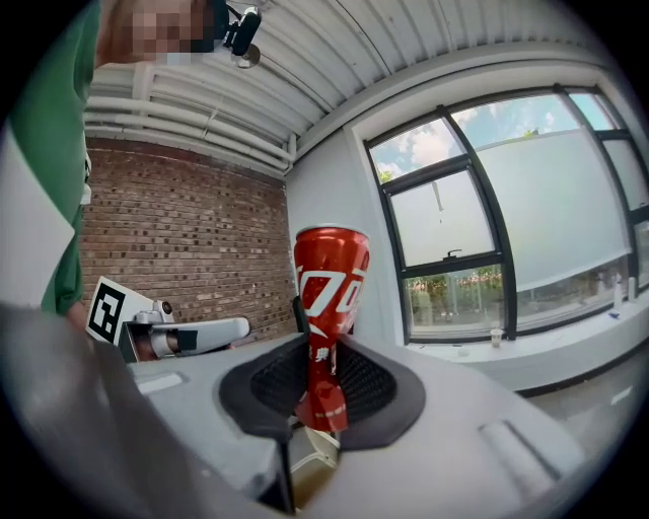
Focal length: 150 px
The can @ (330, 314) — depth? 3.6 inches
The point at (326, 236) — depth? 3.9 inches
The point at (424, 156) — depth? 44.0 inches
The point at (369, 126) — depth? 49.1 inches
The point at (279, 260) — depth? 67.4 inches
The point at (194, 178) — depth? 42.7 inches
